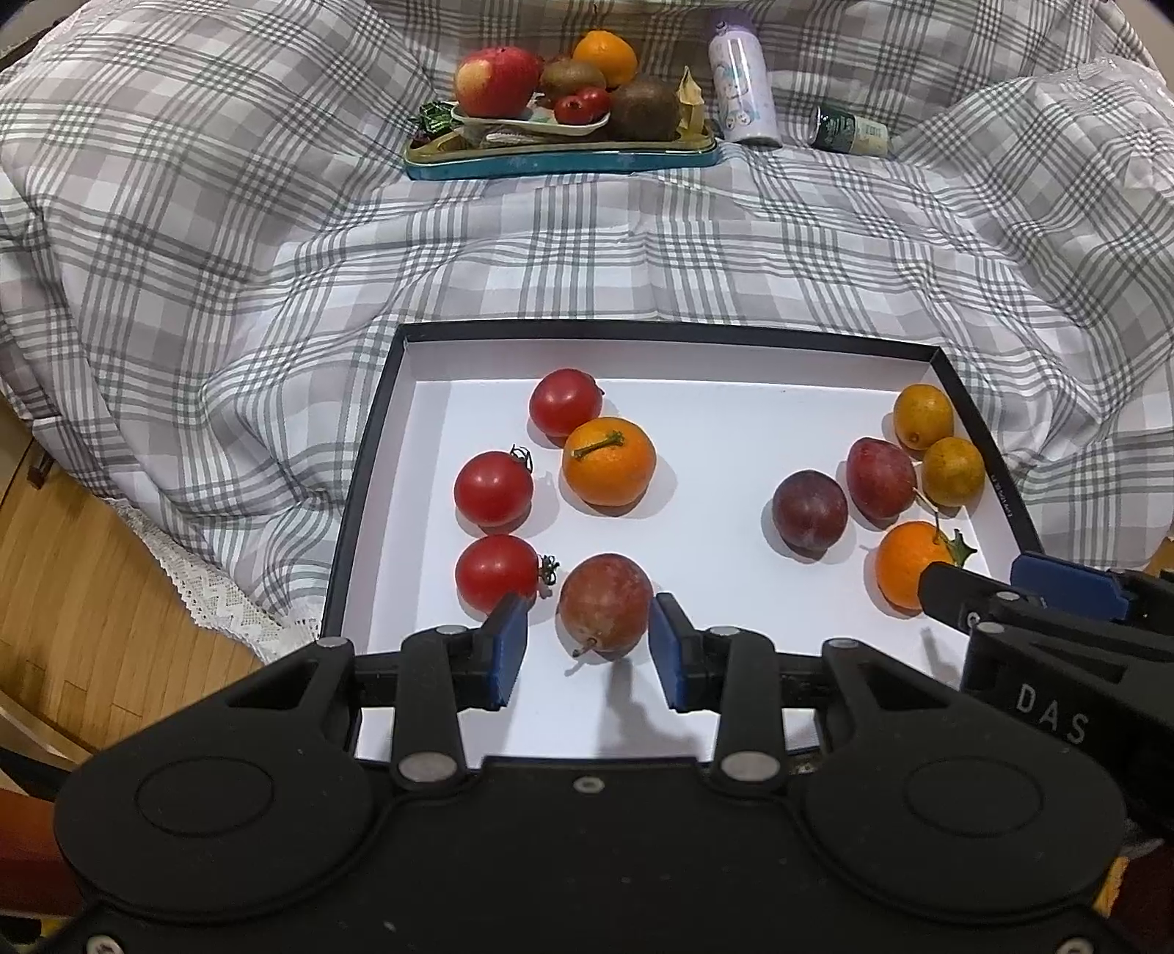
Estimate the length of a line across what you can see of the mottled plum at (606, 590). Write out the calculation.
True size ~ 4.1 cm
Edges: (595, 654), (613, 553)
Size in the image = sqrt((613 - 595)**2 + (654 - 553)**2) = 103 px
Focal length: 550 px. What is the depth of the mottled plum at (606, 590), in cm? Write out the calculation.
Distance from the camera = focal length * true size / size in the image = 550 * 4.1 / 103 = 21.9 cm
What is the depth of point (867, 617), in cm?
23.9
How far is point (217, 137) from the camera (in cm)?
30.5
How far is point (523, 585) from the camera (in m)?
0.22
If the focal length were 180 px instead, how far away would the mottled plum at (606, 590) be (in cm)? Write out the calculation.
Distance from the camera = focal length * true size / size in the image = 180 * 4.1 / 103 = 7.2 cm
